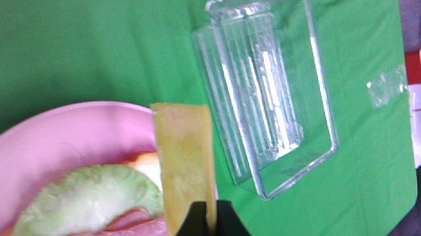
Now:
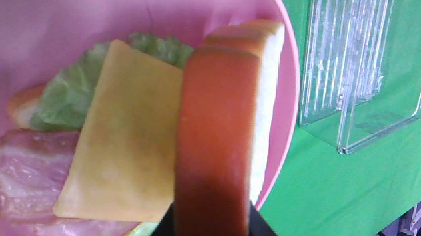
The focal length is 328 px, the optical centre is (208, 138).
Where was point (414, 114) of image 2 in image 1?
[331, 149]
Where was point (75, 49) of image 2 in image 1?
[34, 193]
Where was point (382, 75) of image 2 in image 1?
[301, 126]
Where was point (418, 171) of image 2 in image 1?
[388, 186]
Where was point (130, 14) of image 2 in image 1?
[66, 160]
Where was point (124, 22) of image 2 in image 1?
[63, 166]
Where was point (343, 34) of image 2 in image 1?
[247, 109]
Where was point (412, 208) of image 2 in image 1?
out of view
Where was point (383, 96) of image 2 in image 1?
[309, 140]
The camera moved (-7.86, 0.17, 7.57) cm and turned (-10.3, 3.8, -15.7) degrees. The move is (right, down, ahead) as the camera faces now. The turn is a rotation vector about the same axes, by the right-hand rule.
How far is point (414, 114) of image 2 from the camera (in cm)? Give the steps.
In image 1: (331, 149)
Lens distortion: small
Without the rotation = (331, 149) rotated by (10.3, -3.8, 15.7) degrees = (308, 120)
Shift in x = 308 - 414 = -106 px
Pixels from centre = 308 - 208 = 100 px
Depth = (focal length * move right - pixels from centre * move ahead) / shift = (328 * (-7.86) - 100 * 7.57) / (-106) = (-2578.08 - 757) / (-106) = -3335.08 / (-106) = 31.5 cm
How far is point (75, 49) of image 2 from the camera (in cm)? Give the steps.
In image 1: (34, 193)
Lens distortion: small
Without the rotation = (34, 193) rotated by (10.3, -3.8, 15.7) degrees = (5, 81)
Shift in x = 5 - 75 = -70 px
Pixels from centre = 5 - 208 = -203 px
Depth = (focal length * move right - pixels from centre * move ahead) / shift = (328 * (-7.86) - (-203) * 7.57) / (-70) = (-2578.08 - (-1536.71)) / (-70) = -1041.37 / (-70) = 14.9 cm
